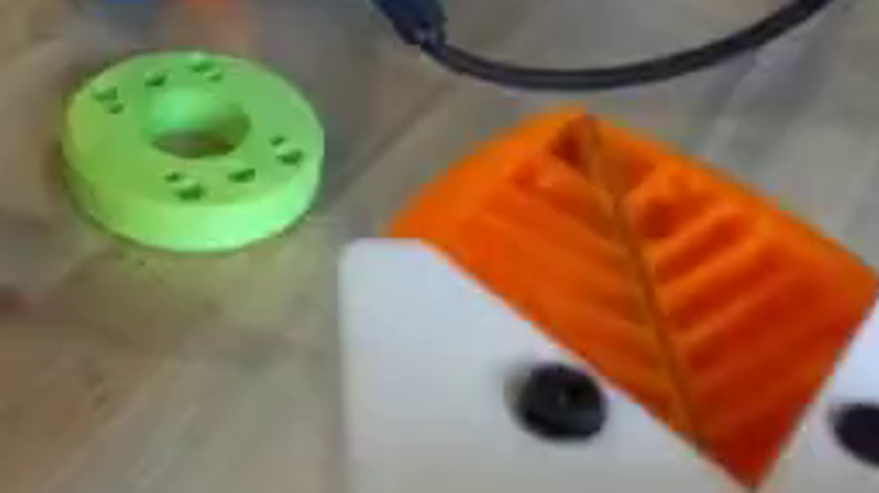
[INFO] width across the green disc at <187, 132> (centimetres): 8.5
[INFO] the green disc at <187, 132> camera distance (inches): 17.1
